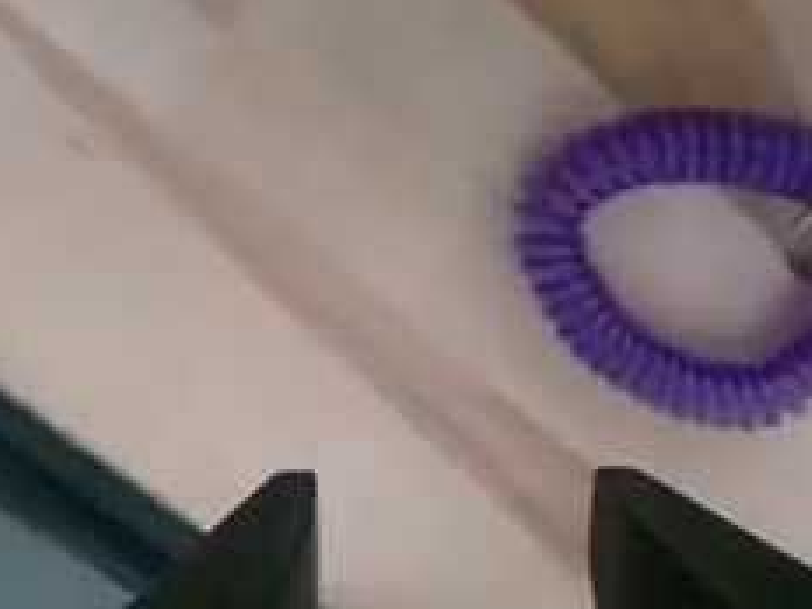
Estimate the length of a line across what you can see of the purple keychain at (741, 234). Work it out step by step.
Real size ≈ 4.3 cm
Endpoints: (694, 422), (770, 120)
Apparent size = √((770 − 694)² + (422 − 120)²) = 311 px
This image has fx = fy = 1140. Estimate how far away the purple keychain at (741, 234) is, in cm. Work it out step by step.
Distance from the camera = focal length × real size / apparent size = 1140 × 4.3 / 311 = 15.8 cm
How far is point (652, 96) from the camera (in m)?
0.146
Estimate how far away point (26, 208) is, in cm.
16.4
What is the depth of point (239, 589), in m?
0.079
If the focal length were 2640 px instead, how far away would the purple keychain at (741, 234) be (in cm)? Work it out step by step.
Distance from the camera = focal length × real size / apparent size = 2640 × 4.3 / 311 = 36.5 cm
